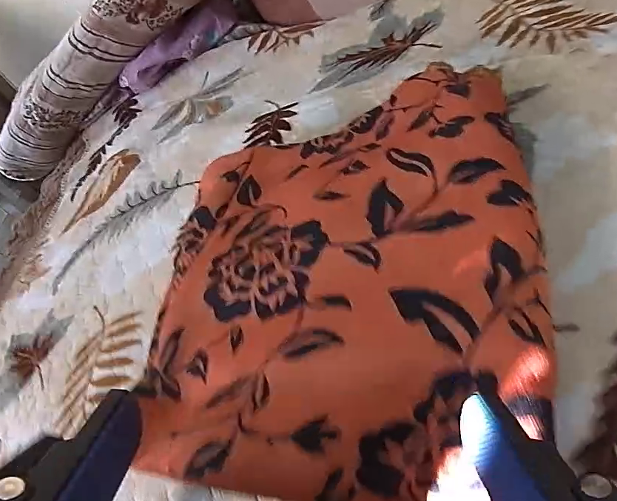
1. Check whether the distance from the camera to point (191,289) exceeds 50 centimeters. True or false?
false
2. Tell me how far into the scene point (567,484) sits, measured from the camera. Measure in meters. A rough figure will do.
approximately 0.07 meters
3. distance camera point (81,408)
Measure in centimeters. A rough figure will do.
approximately 34 centimeters
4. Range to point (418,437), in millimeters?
approximately 168 millimeters
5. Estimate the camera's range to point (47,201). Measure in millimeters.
approximately 719 millimeters
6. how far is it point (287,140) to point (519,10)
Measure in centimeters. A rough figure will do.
approximately 28 centimeters
